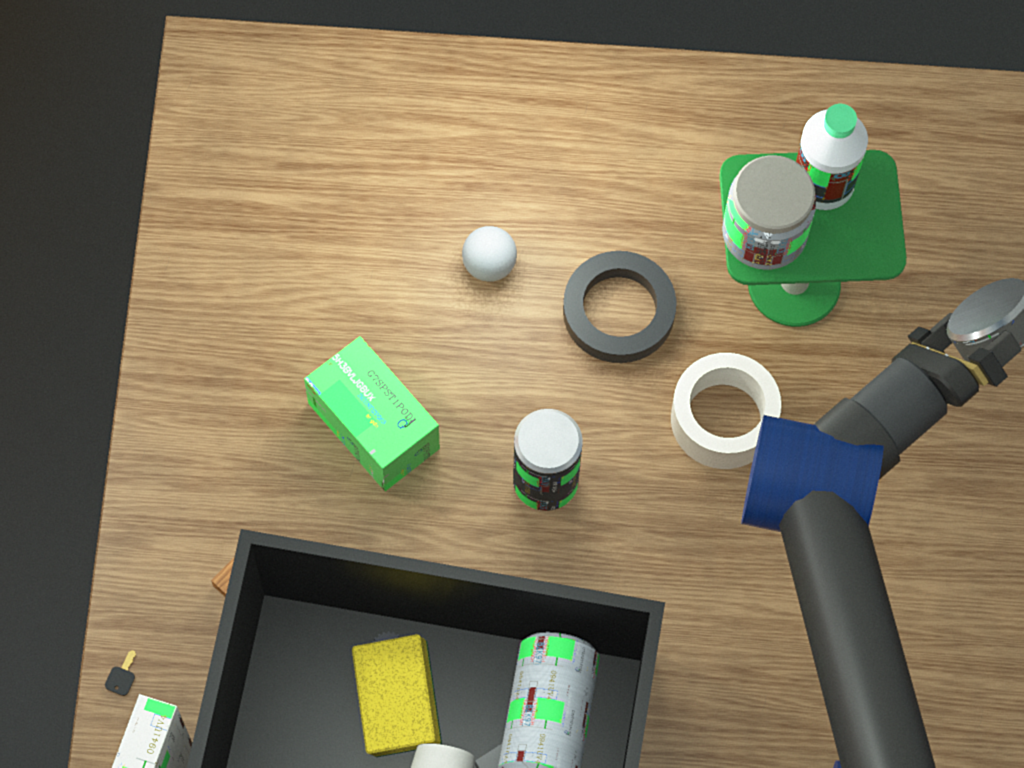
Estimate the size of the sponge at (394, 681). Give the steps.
Actual size ~ 10.7 cm
Opposite edges: (388, 640), (404, 751)
Size in pixels = sqrt((404 - 388)**2 + (751 - 640)**2) = 112 px
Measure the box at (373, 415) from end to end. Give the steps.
Actual size ~ 13.7 cm
Opposite edges: (327, 361), (417, 465)
Size in pixels = sqrt((417 - 327)**2 + (465 - 361)**2) = 138 px
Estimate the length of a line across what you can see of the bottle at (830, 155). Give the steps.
Actual size ~ 6.0 cm
Opposite edges: (799, 147), (860, 164)
Size in pixels = sqrt((860 - 799)**2 + (164 - 147)**2) = 63 px
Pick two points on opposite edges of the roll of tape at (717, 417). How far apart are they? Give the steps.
Actual size ~ 11.5 cm
Opposite edges: (693, 458), (751, 360)
Size in pixels = sqrt((751 - 693)**2 + (458 - 360)**2) = 114 px
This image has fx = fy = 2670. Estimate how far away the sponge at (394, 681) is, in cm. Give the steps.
Distance from the camera = focal length * actual size / size in pixels = 2670 * 10.7 / 112 = 255.1 cm
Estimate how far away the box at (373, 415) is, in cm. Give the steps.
Distance from the camera = focal length * actual size / size in pixels = 2670 * 13.7 / 138 = 265.1 cm
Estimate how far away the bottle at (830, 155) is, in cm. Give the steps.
Distance from the camera = focal length * actual size / size in pixels = 2670 * 6.0 / 63 = 254.3 cm
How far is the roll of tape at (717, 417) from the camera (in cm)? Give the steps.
Distance from the camera = focal length * actual size / size in pixels = 2670 * 11.5 / 114 = 269.3 cm
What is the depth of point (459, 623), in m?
2.606
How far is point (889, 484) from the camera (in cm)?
268.8
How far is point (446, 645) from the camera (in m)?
2.619
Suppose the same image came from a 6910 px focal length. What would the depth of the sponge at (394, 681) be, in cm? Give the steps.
Distance from the camera = focal length * actual size / size in pixels = 6910 * 10.7 / 112 = 660.2 cm
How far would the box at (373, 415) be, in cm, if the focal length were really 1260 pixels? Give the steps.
Distance from the camera = focal length * actual size / size in pixels = 1260 * 13.7 / 138 = 125.1 cm
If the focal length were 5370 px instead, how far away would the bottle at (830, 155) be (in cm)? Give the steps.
Distance from the camera = focal length * actual size / size in pixels = 5370 * 6.0 / 63 = 511.4 cm
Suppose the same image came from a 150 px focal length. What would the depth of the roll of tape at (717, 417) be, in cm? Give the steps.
Distance from the camera = focal length * actual size / size in pixels = 150 * 11.5 / 114 = 15.1 cm
